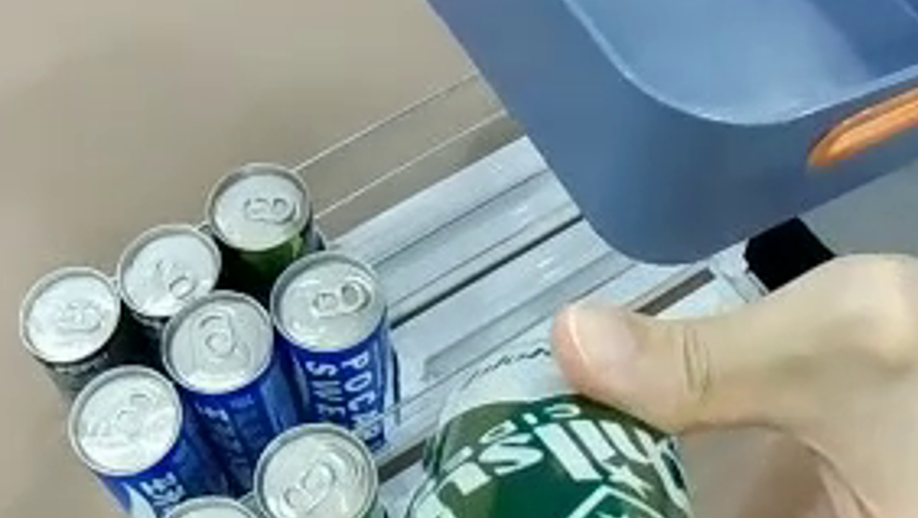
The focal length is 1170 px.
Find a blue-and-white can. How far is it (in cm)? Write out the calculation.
Location: (219, 340)
Opposite edges: (194, 413), (279, 364)
Size in the image = √((279 - 194)² + (413 - 364)²) = 98 px
True size ≈ 4.4 cm
Depth = focal length × true size / size in the image = 1170 × 4.4 / 98 = 52.5 cm
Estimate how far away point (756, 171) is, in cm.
34.5
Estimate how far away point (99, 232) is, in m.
0.72
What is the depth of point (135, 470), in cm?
49.8
